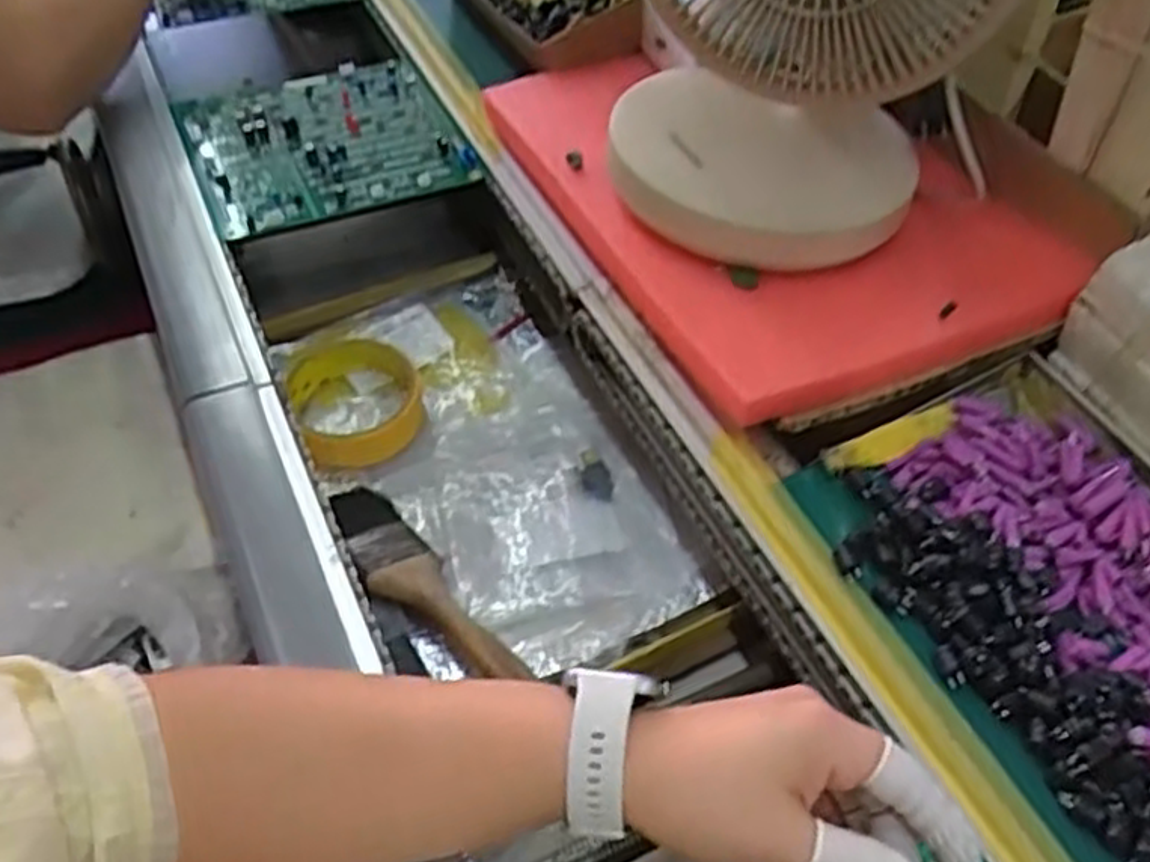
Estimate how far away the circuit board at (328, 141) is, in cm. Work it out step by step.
Edge pixels: (198, 180), (450, 122)
True size ≈ 18.6 cm
Apparent size = √((450 - 198)² + (180 - 122)²) = 259 px
Focal length ≈ 1000 px
Distance = focal length × true size / apparent size = 1000 × 18.6 / 259 = 71.8 cm
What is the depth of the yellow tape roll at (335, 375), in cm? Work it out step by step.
Edge pixels: (288, 405), (425, 405)
True size ≈ 9.0 cm
Apparent size = 425 - 288 = 137 px
Distance = focal length × true size / apparent size = 1000 × 9.0 / 137 = 65.7 cm
